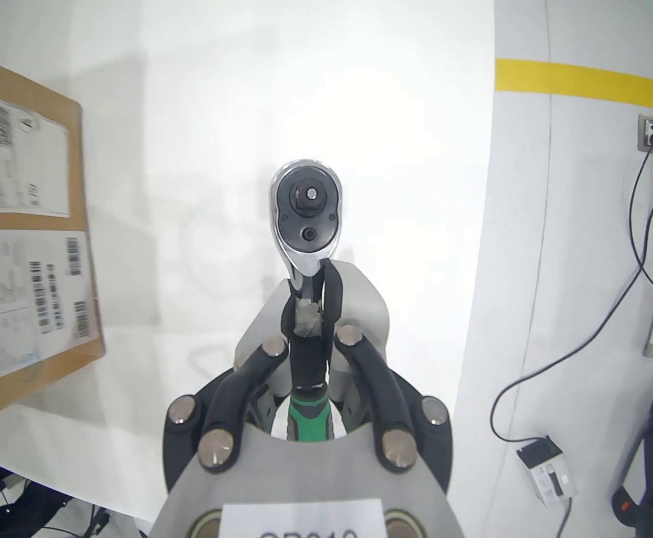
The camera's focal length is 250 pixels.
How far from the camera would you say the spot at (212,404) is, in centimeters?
Estimated at 6.7cm.
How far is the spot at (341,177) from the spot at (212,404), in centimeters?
I'd say 16.3cm.
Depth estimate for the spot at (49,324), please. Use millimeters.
It's about 186mm away.
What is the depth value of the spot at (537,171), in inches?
Close to 26.2in.
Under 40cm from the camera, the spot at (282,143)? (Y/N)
Y
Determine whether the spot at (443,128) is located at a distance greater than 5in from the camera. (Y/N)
Y
